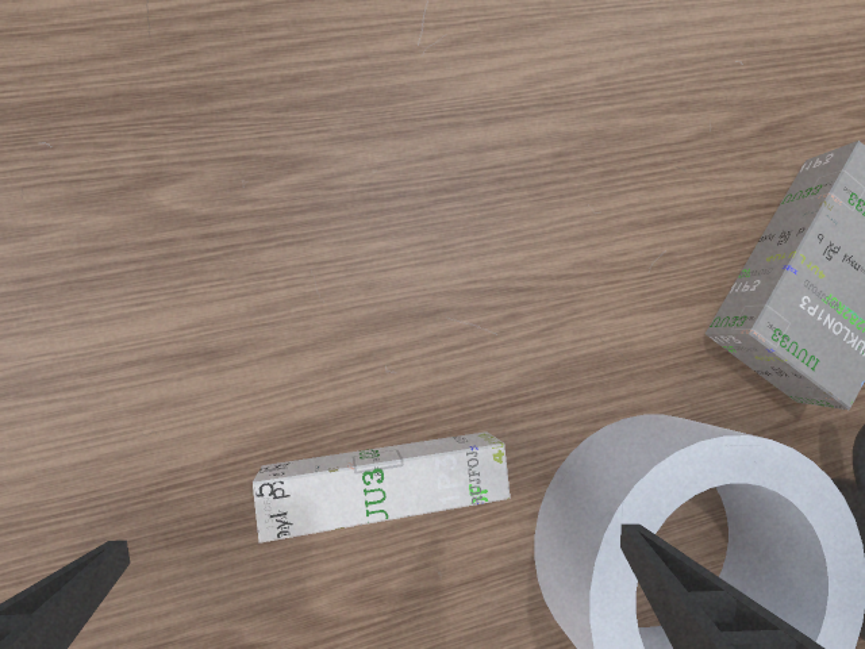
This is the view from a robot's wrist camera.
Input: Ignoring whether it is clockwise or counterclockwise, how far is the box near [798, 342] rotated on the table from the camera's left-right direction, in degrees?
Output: Approx. 56°.
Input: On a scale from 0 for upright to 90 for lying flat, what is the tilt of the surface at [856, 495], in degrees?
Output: Approx. 6°.
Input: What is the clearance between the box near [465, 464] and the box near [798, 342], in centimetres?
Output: Approx. 10.9 cm.
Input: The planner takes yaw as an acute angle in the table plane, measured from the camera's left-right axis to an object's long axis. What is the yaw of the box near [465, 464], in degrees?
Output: Approx. 6°.
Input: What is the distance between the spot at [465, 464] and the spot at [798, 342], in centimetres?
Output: Approx. 14.5 cm.
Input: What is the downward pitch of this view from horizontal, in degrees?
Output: Approx. 80°.
